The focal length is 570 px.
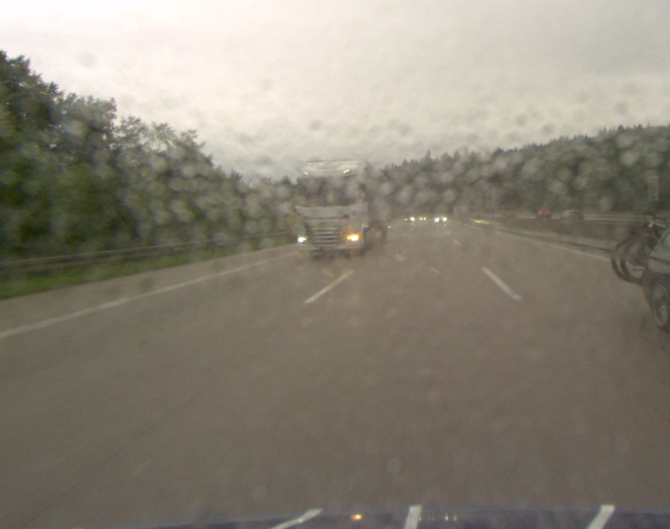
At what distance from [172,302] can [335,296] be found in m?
3.31

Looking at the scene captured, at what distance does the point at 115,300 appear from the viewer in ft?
43.2

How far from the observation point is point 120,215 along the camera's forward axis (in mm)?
25816

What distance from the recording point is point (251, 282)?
51.0 feet

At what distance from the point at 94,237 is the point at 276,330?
18214mm

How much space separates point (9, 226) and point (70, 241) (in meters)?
1.75

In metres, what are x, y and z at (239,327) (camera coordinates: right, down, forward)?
(-1.39, 0.96, 9.26)

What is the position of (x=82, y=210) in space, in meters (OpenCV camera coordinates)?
(-9.68, -2.23, 24.06)

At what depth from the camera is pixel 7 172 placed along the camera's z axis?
19.4 metres

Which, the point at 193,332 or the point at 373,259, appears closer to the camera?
the point at 193,332

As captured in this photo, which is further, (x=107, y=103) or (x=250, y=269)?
(x=107, y=103)

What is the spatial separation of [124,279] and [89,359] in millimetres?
10409

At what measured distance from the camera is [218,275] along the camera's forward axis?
17836 millimetres

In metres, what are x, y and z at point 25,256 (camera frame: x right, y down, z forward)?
(-9.58, -0.36, 19.72)

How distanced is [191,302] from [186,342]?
3.96m

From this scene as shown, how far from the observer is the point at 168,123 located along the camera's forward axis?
243ft

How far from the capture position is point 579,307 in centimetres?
913

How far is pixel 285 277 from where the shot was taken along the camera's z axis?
16.6 metres

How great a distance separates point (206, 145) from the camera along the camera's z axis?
80.9m

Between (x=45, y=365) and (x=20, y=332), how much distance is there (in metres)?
2.78

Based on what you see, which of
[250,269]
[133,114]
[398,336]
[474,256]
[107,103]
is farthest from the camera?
[133,114]

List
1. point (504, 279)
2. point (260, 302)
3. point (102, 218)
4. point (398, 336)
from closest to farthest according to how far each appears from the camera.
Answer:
1. point (398, 336)
2. point (260, 302)
3. point (504, 279)
4. point (102, 218)
